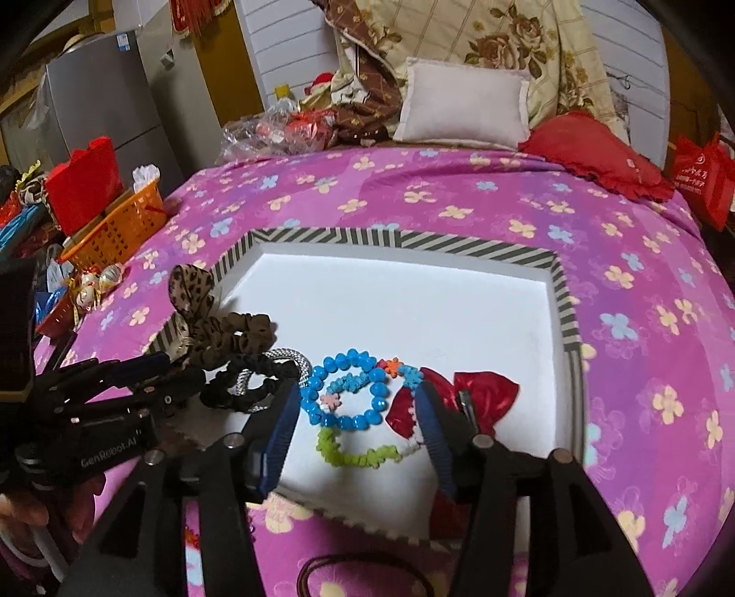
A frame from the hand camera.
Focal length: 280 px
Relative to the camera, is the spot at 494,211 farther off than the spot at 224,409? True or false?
true
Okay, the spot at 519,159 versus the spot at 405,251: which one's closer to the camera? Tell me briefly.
The spot at 405,251, I think.
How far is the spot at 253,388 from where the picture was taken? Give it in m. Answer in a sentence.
The spot at 253,388 sits about 0.203 m away.
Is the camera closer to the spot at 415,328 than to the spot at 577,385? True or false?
false
